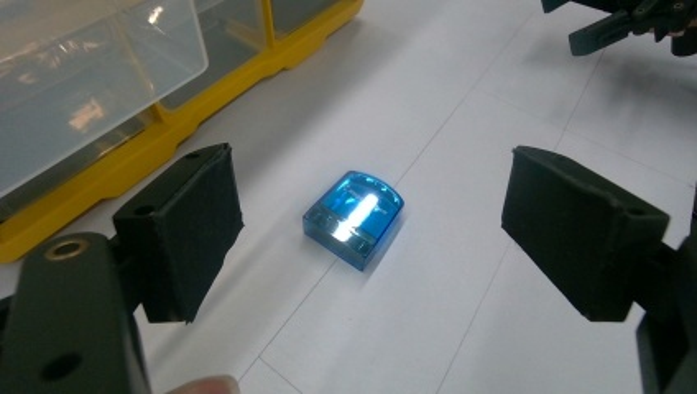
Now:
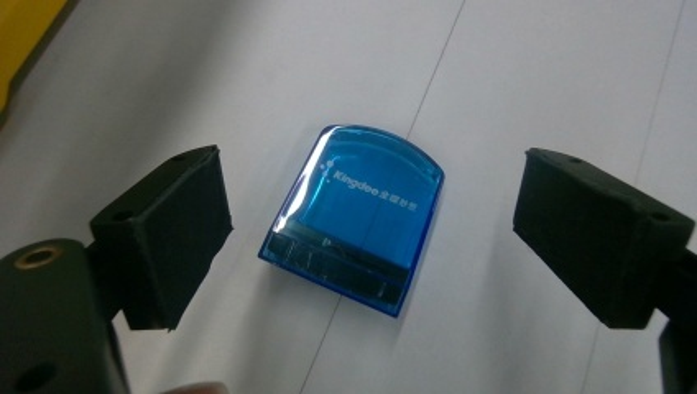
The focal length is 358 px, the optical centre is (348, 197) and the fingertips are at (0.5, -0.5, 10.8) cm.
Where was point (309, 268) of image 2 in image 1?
[326, 226]
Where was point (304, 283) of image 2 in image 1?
[318, 247]
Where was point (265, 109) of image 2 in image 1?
[316, 163]
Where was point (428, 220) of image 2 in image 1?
[391, 220]
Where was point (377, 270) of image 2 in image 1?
[361, 234]
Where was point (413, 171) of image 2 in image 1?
[388, 198]
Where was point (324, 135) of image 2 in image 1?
[347, 173]
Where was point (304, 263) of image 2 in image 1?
[324, 223]
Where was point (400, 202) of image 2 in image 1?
[379, 209]
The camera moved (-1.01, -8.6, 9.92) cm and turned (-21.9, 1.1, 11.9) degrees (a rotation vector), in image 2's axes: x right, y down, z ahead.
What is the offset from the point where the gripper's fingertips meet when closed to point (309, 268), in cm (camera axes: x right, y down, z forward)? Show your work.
Match in image 1: (326, 226)
Lens distortion: small
Without the rotation = (326, 226) rotated by (21.9, -1.1, -11.9) degrees = (310, 92)
Disparity in y = 92 - 268 = -176 px
Pixels from centre = 92 - 197 = -105 px
Depth = (focal length * move down - pixels from centre * move ahead) / disparity = (358 * (-8.6) - (-105) * 9.92) / (-176) = (-3078.8 - (-1041.6)) / (-176) = -2037.2 / (-176) = 11.6 cm
Right of the camera = (x - centre x) * depth / focal length = (309 - 348) * 11.6 / 358 = -1.3 cm
Down from the camera = (y - centre y) * depth / focal length = (268 - 197) * 11.6 / 358 = 2.3 cm
From the fingertips = (right, down, depth) - fingertips = (-1.3, 2.3, 11.6) - (0.5, -0.5, 10.8) = (-1.8, 2.8, 0.8) cm
Would the fingertips close on that exact spot? no
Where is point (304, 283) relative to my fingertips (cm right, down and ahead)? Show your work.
Match in image 1: (318, 247)
Lens distortion: small
Without the rotation = (318, 247) rotated by (21.9, -1.1, -11.9) degrees = (307, 115)
Disparity in y = 115 - 283 = -168 px
Pixels from centre = 115 - 197 = -82 px
Depth = (focal length * move down - pixels from centre * move ahead) / disparity = (358 * (-8.6) - (-82) * 9.92) / (-168) = (-3078.8 - (-813.44)) / (-168) = -2265.36 / (-168) = 13.5 cm
Right of the camera = (x - centre x) * depth / focal length = (304 - 348) * 13.5 / 358 = -1.7 cm
Down from the camera = (y - centre y) * depth / focal length = (283 - 197) * 13.5 / 358 = 3.2 cm
From the fingertips = (right, down, depth) - fingertips = (-1.7, 3.2, 13.5) - (0.5, -0.5, 10.8) = (-2.2, 3.7, 2.7) cm
Would the fingertips close on that exact spot? no
